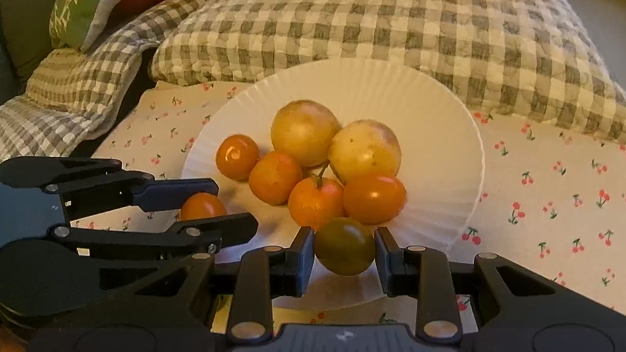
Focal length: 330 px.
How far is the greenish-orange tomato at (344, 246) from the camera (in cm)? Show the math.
Real size ~ 2.6 cm
Endpoints: (344, 217), (344, 276)
Apparent size = 276 - 217 = 59 px
Distance = focal length * real size / apparent size = 330 * 2.6 / 59 = 14.5 cm
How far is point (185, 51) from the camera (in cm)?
35.3
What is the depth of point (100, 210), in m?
0.140
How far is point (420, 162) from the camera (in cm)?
22.2
